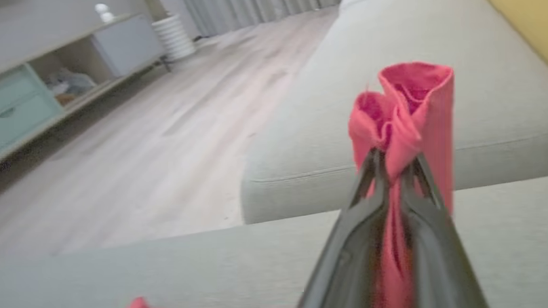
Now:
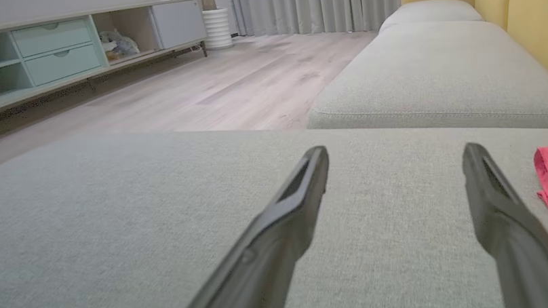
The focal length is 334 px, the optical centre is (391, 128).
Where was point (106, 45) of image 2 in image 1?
[56, 89]
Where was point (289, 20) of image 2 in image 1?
[250, 9]
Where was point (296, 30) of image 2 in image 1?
[259, 19]
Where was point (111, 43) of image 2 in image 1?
[62, 84]
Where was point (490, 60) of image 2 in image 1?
[459, 51]
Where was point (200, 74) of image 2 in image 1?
[164, 96]
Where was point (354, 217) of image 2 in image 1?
out of view
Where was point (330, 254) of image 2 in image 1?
out of view
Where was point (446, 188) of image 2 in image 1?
out of view
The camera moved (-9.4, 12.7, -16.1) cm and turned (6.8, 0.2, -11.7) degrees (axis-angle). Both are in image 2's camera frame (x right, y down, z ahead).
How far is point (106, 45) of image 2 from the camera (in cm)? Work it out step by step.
Match in image 1: (56, 89)
Lens distortion: too large to triangulate
Depth ≈ 211.2 cm
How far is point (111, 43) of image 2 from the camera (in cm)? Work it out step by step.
Match in image 1: (62, 84)
Lens distortion: too large to triangulate
Depth ≈ 215.8 cm
